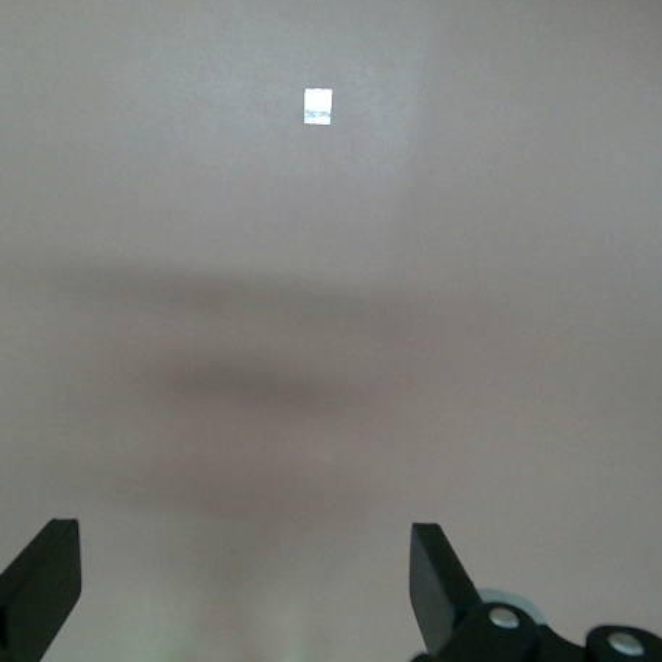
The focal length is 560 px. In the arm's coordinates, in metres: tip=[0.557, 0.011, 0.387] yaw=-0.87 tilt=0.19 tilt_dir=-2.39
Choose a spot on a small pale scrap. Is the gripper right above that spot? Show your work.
Small pale scrap: pixel (317, 97)
Where the gripper would land: (266, 272)
Offset right in the picture ≈ 0.050 m
Offset up in the picture ≈ 0.157 m
Picture right, in the arm's axes = (cos(yaw), sin(yaw)) = (cos(-0.87), sin(-0.87)) = (0.645, -0.764)
Picture up, in the arm's axes = (-sin(yaw), cos(yaw)) = (0.764, 0.645)
Move = offset right × picture right + offset up × picture up = 0.050 × (0.645, -0.764) + 0.157 × (0.764, 0.645) = (0.152, 0.063) m
Target = tip + move = (0.557, 0.011) + (0.152, 0.063) = (0.709, 0.074) m
Distance to move = √(0.152² + 0.063²) = 0.165 m
Lined up (within 0.02 m)? 0.165 ≥ 0.02, so no
